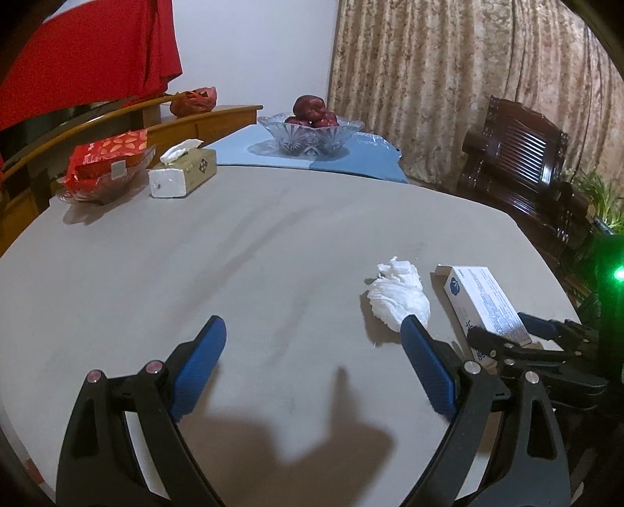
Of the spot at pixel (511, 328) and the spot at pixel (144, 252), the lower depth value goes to the spot at pixel (511, 328).
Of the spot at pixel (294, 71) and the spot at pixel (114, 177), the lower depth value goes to the spot at pixel (114, 177).
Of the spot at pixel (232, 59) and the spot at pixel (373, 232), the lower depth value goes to the spot at pixel (373, 232).
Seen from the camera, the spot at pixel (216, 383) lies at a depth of 5.5 in.
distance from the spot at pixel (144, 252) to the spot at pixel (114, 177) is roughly 8.1 in
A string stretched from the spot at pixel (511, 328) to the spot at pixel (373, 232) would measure 7.9 in.
